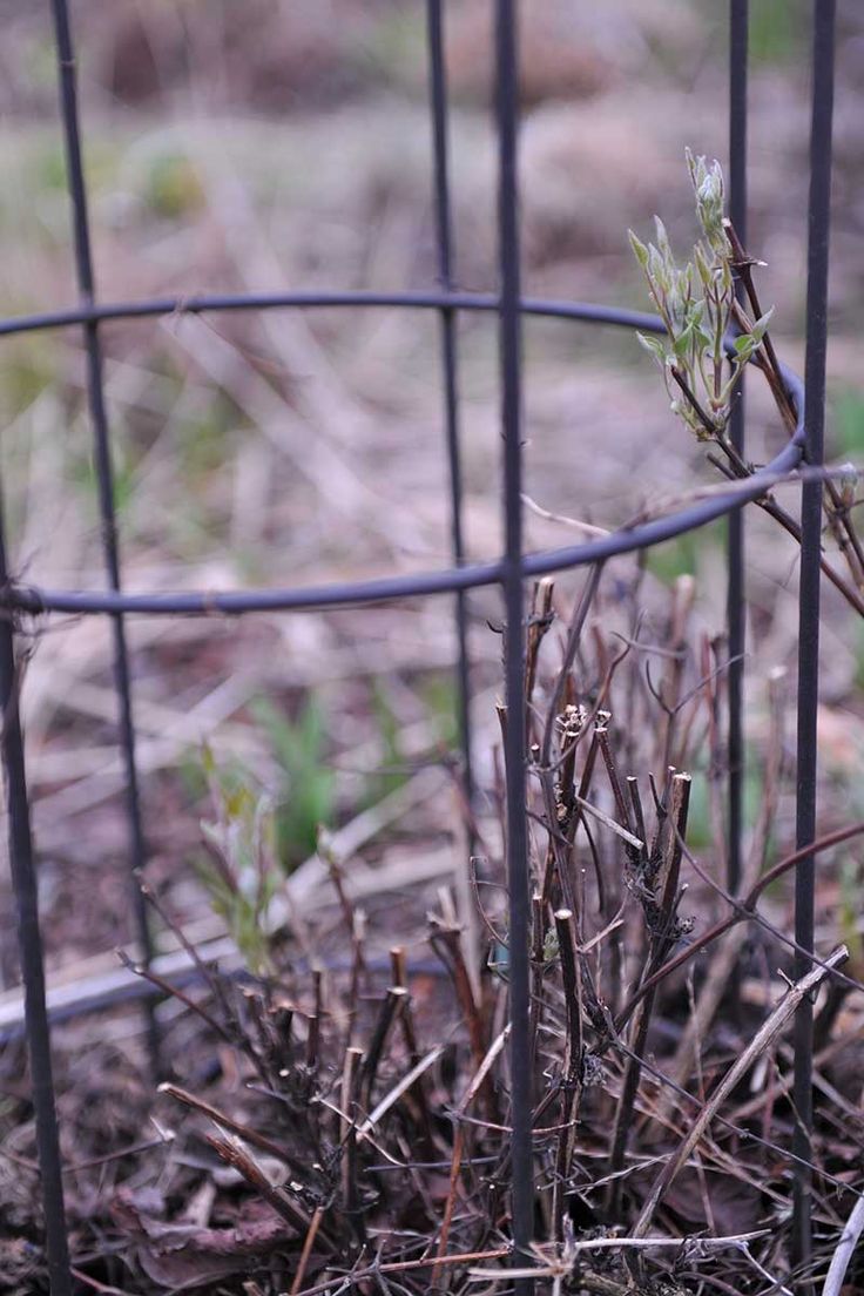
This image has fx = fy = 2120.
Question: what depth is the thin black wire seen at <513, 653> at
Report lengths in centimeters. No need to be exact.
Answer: about 49 centimeters

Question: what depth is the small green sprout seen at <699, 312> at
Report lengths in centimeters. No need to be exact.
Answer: about 52 centimeters

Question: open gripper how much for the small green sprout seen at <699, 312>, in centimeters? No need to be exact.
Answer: about 3 centimeters

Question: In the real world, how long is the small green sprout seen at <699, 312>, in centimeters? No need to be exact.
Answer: about 7 centimeters

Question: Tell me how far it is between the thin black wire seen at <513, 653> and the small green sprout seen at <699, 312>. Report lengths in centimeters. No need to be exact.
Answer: about 10 centimeters

